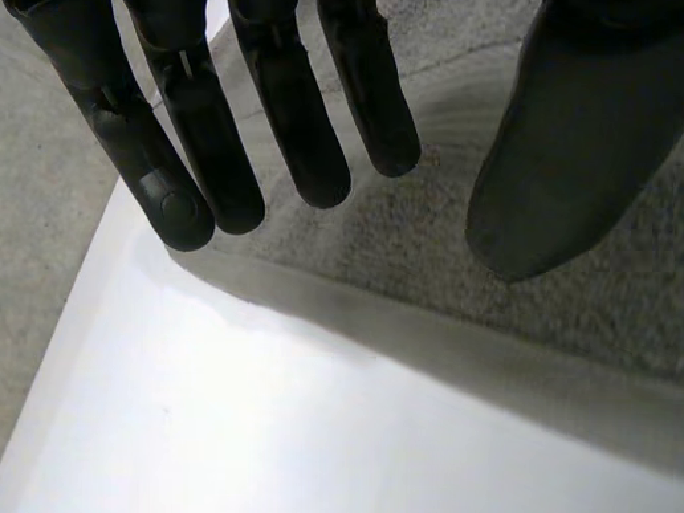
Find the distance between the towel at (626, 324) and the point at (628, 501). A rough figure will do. 0.03 meters.
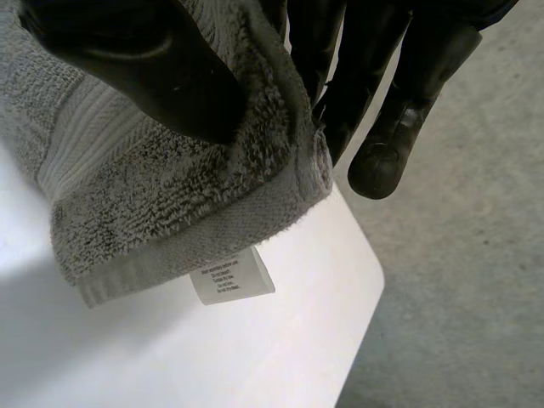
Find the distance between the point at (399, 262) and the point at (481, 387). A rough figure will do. 0.32 meters.
